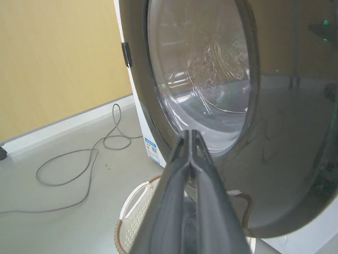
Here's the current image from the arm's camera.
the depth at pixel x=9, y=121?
34.4 inches.
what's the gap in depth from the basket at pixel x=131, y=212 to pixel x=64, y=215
6.8 inches.
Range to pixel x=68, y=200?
26.5 inches.
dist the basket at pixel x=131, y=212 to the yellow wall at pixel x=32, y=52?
33.8 inches.
